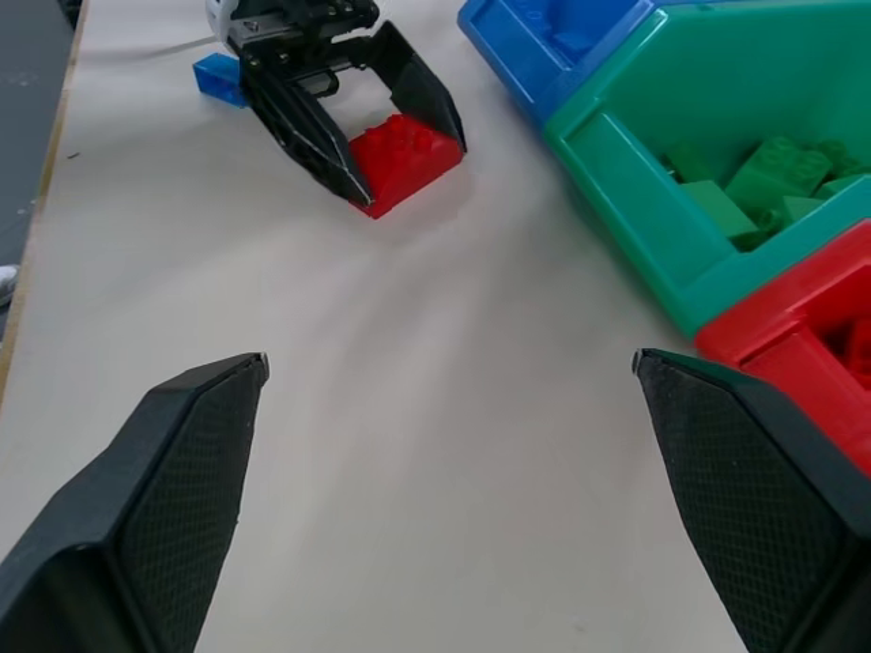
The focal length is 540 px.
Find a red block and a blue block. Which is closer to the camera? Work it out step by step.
Red block: pixel (400, 155), depth ~ 23.2 cm
Blue block: pixel (215, 74), depth ~ 26.9 cm
Comparison: 23.2 < 26.9
Closer to the camera: red block
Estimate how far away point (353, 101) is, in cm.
28.8
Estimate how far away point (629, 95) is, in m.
0.218
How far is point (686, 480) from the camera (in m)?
0.085
